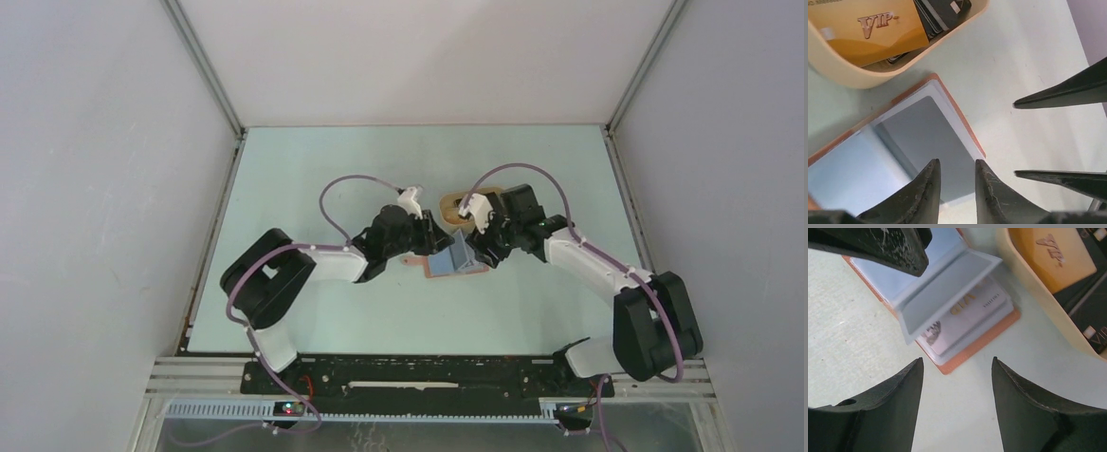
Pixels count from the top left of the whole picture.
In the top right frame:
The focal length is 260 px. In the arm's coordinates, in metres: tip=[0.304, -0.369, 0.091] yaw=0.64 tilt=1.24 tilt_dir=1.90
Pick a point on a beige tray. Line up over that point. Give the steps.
Beige tray: at (824, 67)
Going straight down, the gripper lands at: (892, 173)
Error right in the image ~ -0.063 m
Error up in the image ~ 0.063 m
Image right, in the arm's axes = (cos(yaw), sin(yaw)) = (cos(0.64), sin(0.64)) = (0.802, 0.597)
Image up, in the arm's axes = (-sin(yaw), cos(yaw)) = (-0.597, 0.802)
Move = error right * image right + error up * image up = -0.063 * (0.802, 0.597) + 0.063 * (-0.597, 0.802) = (-0.088, 0.013) m
Target = tip + move = (0.304, -0.369) + (-0.088, 0.013) = (0.216, -0.356) m
Length of the move = sqrt((-0.088)**2 + 0.013**2) = 0.089 m
Lined up before moving (within 0.02 m)? 0.089 >= 0.02, so no
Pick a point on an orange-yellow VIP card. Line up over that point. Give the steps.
Orange-yellow VIP card: at (860, 24)
Going straight down, the gripper lands at: (892, 173)
Error right in the image ~ -0.043 m
Error up in the image ~ 0.105 m
Image right, in the arm's axes = (cos(yaw), sin(yaw)) = (cos(0.64), sin(0.64)) = (0.802, 0.597)
Image up, in the arm's axes = (-sin(yaw), cos(yaw)) = (-0.597, 0.802)
Move = error right * image right + error up * image up = -0.043 * (0.802, 0.597) + 0.105 * (-0.597, 0.802) = (-0.097, 0.059) m
Target = tip + move = (0.304, -0.369) + (-0.097, 0.059) = (0.207, -0.310) m
Length of the move = sqrt((-0.097)**2 + 0.059**2) = 0.114 m
Lined up before moving (within 0.02 m)? 0.114 >= 0.02, so no
